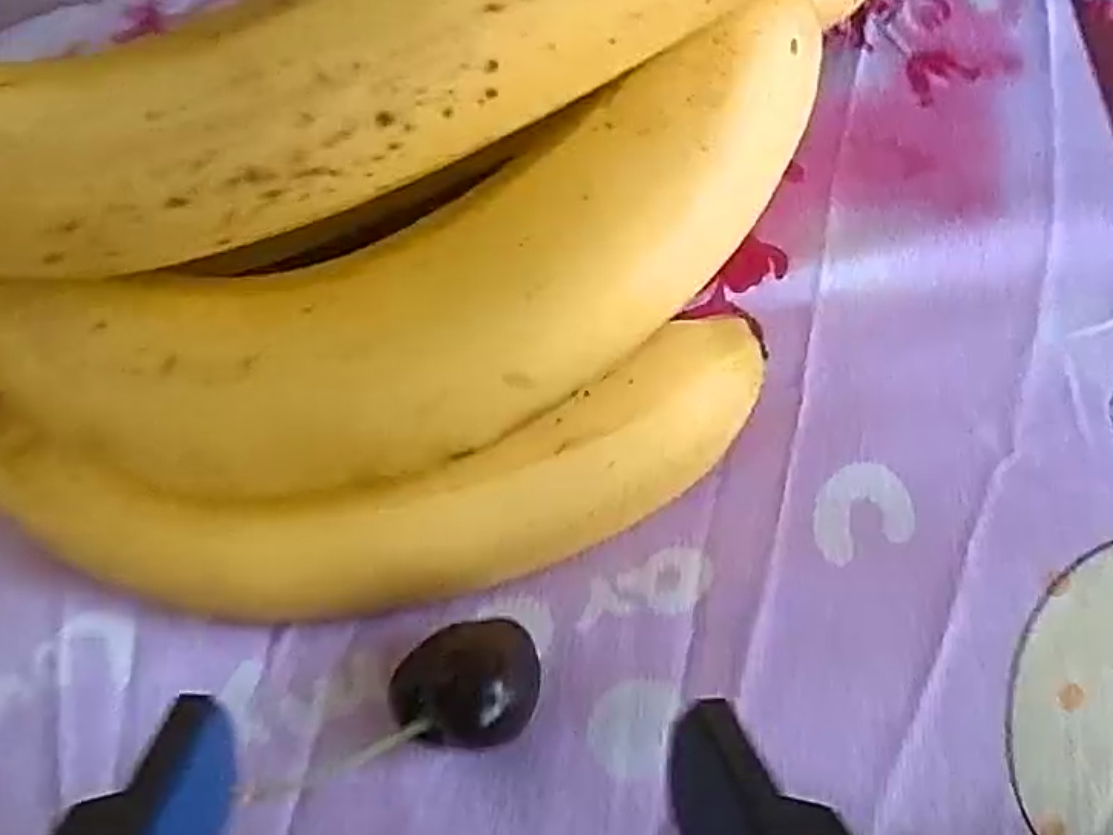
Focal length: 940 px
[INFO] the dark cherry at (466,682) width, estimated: 2.8 cm.
